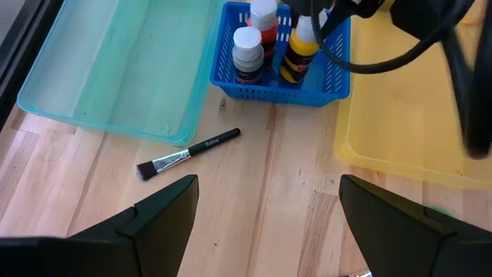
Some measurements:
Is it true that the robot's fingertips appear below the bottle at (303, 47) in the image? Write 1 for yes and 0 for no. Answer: 1
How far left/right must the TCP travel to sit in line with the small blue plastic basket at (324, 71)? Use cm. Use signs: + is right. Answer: 9.1
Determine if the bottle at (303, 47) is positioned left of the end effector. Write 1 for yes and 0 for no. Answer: 0
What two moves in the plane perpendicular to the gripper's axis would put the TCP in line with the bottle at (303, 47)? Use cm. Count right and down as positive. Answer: [4.7, -5.9]
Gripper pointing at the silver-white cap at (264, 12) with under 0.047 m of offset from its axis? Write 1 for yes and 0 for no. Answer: 0
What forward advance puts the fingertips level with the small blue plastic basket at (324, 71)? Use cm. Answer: 25.0
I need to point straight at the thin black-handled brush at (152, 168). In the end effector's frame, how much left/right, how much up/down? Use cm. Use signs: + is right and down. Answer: [-12.6, 7.8]
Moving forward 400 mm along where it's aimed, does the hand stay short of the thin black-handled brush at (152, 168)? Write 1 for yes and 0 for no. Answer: 0
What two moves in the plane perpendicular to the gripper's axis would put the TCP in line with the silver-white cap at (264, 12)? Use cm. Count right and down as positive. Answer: [0.5, -9.1]
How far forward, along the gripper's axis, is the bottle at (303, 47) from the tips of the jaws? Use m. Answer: 0.182
